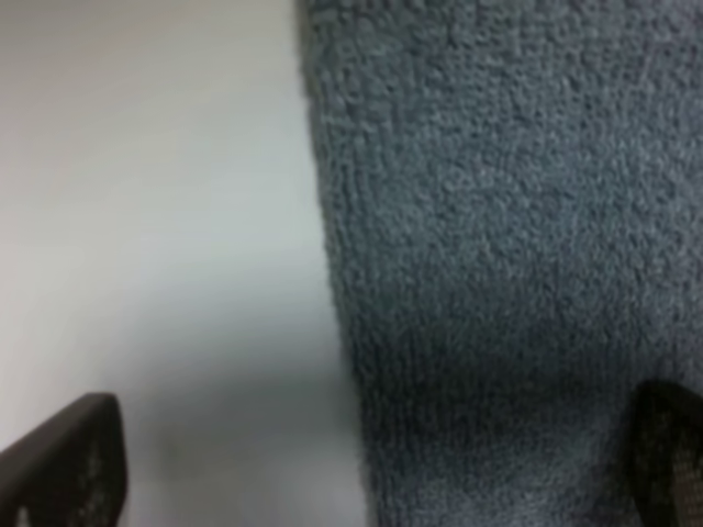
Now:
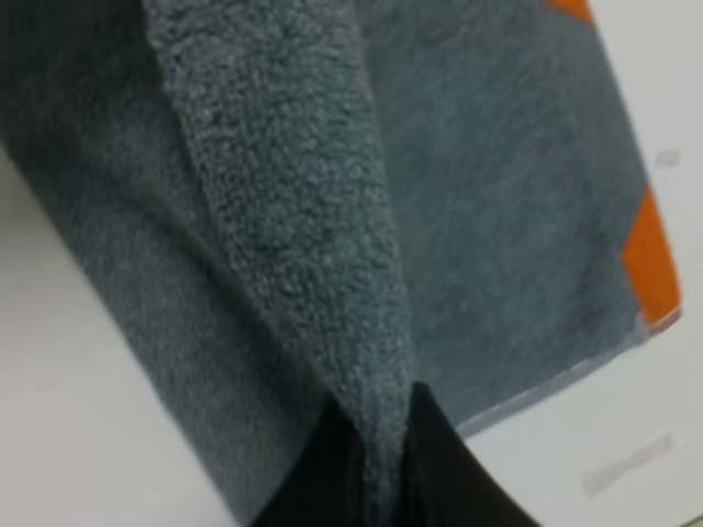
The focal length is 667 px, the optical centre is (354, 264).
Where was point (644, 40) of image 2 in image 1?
out of view
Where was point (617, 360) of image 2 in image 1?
out of view
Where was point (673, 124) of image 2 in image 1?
out of view
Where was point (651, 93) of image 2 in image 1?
out of view
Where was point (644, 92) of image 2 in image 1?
out of view
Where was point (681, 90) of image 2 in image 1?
out of view
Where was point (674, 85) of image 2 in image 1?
out of view
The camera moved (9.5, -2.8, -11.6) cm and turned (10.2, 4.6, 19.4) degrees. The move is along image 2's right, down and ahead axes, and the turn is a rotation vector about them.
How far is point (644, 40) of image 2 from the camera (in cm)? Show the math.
Match in image 1: out of view, so can't triangulate
Estimated depth ~ 24.5 cm
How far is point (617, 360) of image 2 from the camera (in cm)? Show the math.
Match in image 1: out of view, so can't triangulate
Estimated depth ~ 26.1 cm
